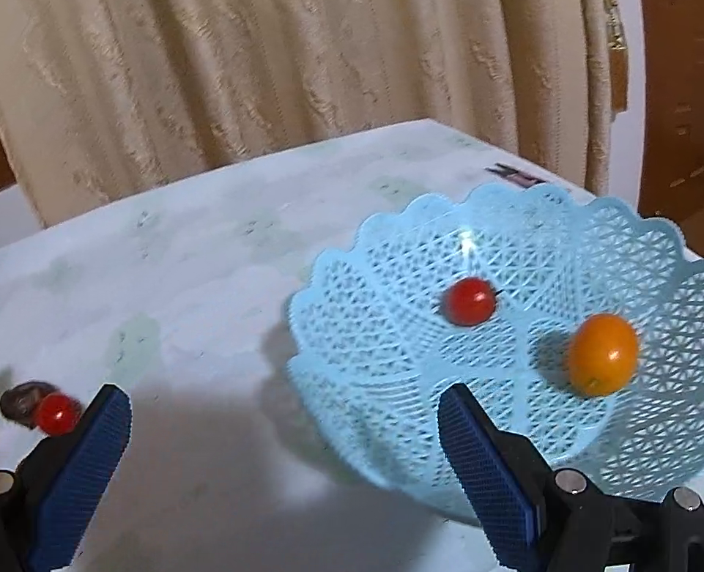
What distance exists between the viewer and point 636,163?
1.241 metres

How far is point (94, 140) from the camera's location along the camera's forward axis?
614mm

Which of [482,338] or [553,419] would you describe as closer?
[553,419]

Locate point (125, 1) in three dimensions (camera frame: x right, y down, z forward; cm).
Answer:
(-34.4, -46.0, 54.5)

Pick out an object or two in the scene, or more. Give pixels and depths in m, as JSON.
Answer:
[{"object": "light blue lattice plastic basket", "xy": [381, 319], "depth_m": 0.242}, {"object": "red cherry tomato", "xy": [469, 301], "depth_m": 0.242}, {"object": "small orange kumquat-like fruit", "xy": [602, 354], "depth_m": 0.179}]

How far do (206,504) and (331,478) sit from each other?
0.059 m

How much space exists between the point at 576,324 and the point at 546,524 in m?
0.190

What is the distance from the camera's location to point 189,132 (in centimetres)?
71.4

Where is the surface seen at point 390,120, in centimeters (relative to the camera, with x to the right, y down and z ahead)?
(8.3, -32.3, 84.2)

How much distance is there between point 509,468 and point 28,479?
0.093 metres

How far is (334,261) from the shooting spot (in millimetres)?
233

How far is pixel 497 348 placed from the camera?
0.756 ft

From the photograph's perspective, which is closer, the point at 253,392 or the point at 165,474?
the point at 165,474

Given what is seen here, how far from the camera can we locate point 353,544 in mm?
160

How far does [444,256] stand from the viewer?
0.269m

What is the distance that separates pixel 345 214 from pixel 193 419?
0.744 feet

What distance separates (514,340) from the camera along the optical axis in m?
0.234

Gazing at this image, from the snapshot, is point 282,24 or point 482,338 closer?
point 482,338
